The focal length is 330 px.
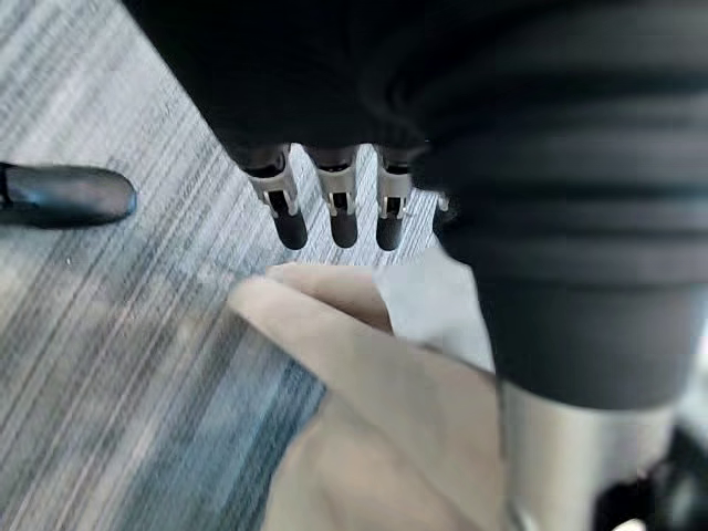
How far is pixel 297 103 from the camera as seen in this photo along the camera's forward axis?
2.99 inches

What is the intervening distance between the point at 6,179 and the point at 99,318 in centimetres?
17.4

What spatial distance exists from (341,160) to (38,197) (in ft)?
1.402

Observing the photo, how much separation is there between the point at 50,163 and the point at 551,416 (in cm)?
53.2

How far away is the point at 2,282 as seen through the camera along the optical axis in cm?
35.9

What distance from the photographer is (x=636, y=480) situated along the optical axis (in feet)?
0.223

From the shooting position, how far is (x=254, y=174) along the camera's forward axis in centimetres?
12.1

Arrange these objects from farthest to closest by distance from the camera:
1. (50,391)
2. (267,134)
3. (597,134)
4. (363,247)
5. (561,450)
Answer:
(363,247) → (50,391) → (267,134) → (561,450) → (597,134)

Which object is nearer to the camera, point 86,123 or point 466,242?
point 466,242

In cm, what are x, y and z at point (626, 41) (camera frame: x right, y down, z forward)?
(3.3, -3.0, 4.2)

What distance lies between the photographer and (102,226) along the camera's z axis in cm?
39.8

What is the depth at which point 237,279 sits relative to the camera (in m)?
0.452

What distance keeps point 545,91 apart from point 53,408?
0.518m

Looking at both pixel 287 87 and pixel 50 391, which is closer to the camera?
pixel 287 87

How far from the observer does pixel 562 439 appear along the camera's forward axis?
6.9 centimetres

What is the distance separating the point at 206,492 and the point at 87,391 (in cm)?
18.7

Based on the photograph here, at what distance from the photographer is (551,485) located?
0.073 meters

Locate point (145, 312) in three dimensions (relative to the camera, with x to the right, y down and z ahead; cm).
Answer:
(-26.5, 4.4, 40.8)

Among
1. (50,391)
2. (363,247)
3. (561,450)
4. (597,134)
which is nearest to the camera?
(597,134)

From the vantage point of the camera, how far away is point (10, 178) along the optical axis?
1.173ft

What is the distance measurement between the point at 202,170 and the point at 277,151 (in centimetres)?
39.5

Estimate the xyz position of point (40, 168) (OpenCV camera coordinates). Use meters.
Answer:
(-0.362, -0.120, 0.372)

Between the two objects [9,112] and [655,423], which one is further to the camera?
[9,112]
